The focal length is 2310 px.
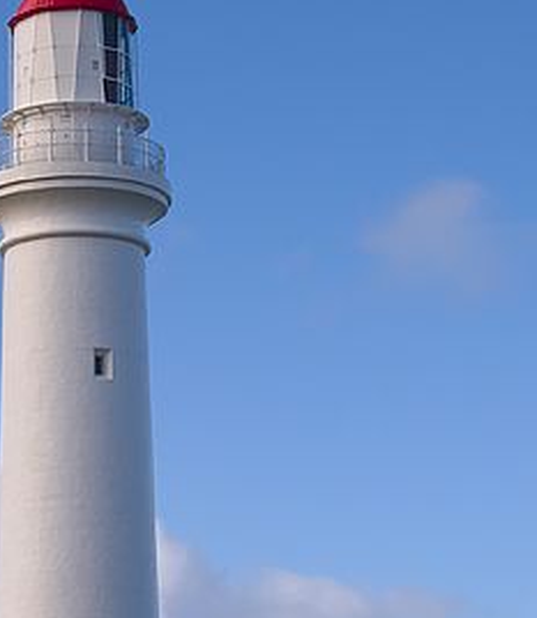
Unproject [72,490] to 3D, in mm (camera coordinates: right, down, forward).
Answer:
(-3246, 2998, 38118)

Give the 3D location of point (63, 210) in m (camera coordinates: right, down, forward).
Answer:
(-3.49, -1.67, 39.25)

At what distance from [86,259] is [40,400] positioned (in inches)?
99.5

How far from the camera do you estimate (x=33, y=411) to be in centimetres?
3860

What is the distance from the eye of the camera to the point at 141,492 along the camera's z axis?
127 ft

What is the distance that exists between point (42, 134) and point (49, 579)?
7737 mm

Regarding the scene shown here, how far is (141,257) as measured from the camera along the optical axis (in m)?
40.1

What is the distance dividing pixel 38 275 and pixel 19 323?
0.89 meters

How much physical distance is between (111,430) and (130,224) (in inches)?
145

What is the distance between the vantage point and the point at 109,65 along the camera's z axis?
4062 cm

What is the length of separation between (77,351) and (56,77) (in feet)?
16.5

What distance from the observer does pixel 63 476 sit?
38.2 m

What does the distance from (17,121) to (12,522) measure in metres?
7.15

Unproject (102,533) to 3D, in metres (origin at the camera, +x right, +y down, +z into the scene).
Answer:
(-2.74, 3.72, 38.02)

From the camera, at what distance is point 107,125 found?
39990mm

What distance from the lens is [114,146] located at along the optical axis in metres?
39.7

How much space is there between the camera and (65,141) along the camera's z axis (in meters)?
39.6

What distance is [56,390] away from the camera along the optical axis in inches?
1517
